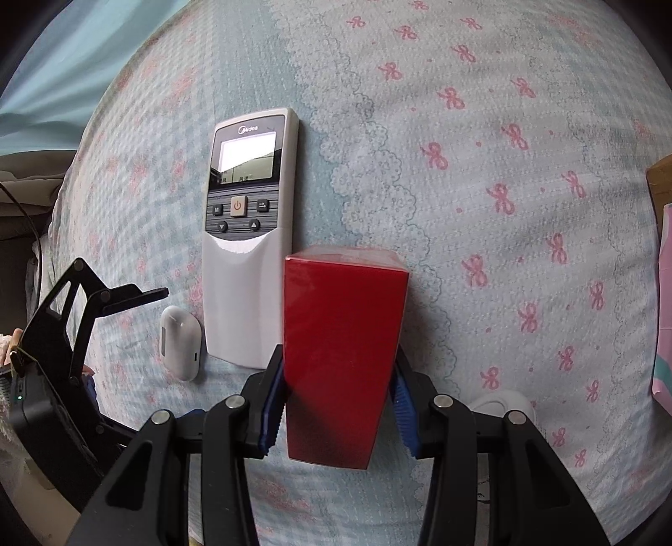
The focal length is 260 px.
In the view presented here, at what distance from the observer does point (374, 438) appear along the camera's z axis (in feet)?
0.313

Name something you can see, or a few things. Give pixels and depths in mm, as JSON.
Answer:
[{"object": "stiff red carton", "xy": [345, 353], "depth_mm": 86}]

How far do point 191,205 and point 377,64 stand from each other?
15.7cm

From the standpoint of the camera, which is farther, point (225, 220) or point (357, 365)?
point (225, 220)

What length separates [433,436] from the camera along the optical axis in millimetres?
62

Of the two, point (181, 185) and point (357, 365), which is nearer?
point (357, 365)

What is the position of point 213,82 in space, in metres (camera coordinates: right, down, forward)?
(-0.102, -0.168, 0.146)

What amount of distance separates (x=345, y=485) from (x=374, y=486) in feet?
0.070

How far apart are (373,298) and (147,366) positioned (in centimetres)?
26.3

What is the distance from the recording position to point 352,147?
0.122m

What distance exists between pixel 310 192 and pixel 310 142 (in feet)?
0.101

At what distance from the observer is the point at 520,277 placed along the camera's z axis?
0.101 meters

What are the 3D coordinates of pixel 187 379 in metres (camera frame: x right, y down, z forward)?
(-0.117, 0.074, 0.168)

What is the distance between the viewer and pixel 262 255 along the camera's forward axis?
128 mm

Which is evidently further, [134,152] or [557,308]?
[134,152]

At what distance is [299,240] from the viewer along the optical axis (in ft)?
0.450

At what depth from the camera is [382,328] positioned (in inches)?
3.25

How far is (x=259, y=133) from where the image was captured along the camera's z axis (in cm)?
12.2
